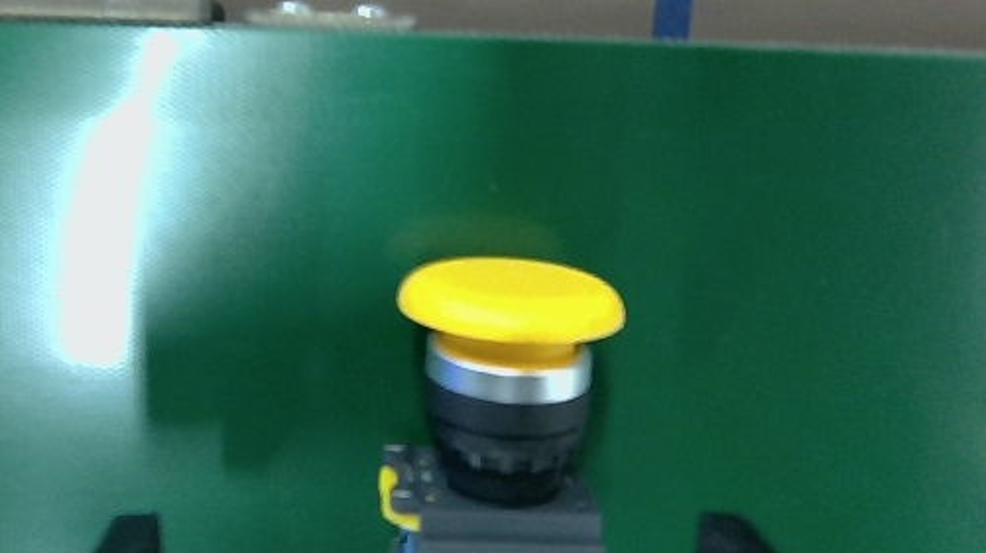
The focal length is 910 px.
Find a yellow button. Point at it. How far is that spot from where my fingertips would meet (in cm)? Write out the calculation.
Where the fingertips would meet: at (438, 535), depth ~ 16.0 cm
Yellow button: at (473, 298), depth ~ 16.9 cm
Ahead = object depth - fingertip depth = 16.9 - 16.0 = 0.9 cm
Right of the fingertips ~ 0.7 cm
Down from the fingertips ~ -4.1 cm
Total distance = sqrt(ahead**2 + right**2 + down**2) = sqrt(0.9**2 + 0.7**2 + (-4.1)**2) = 4.3 cm
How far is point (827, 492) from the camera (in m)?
0.19
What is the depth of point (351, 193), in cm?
17.7
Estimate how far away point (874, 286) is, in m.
0.18
